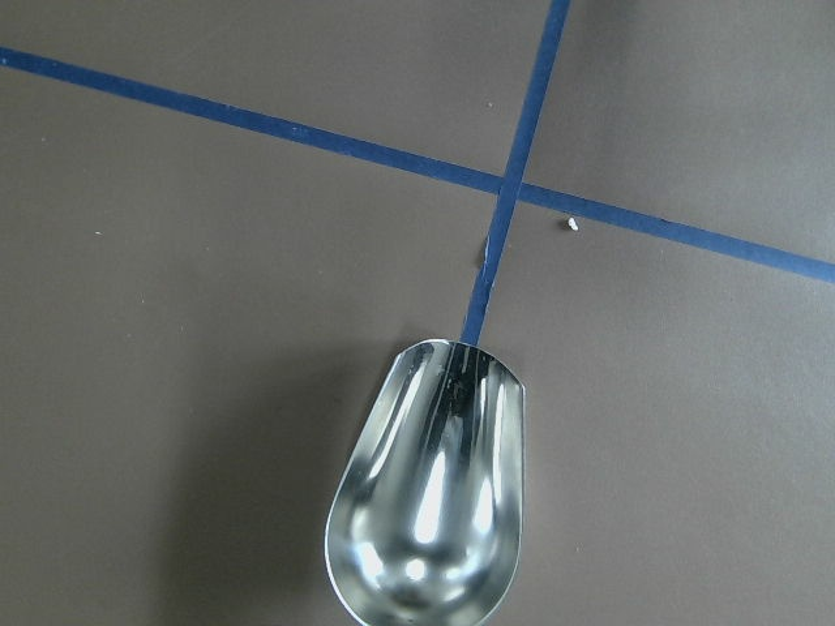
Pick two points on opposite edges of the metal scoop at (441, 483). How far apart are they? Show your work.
True size ≈ 9.7 cm
Opposite edges: (340, 482), (521, 484)
Apparent size = √((521 − 340)² + (484 − 482)²) = 181 px
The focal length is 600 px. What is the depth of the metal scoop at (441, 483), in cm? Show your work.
Depth = focal length × true size / apparent size = 600 × 9.7 / 181 = 32.2 cm
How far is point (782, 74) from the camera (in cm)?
33.6
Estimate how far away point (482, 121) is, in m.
0.34
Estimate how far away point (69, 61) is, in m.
0.33
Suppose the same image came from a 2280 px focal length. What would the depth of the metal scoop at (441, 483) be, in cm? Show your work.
Depth = focal length × true size / apparent size = 2280 × 9.7 / 181 = 122.2 cm
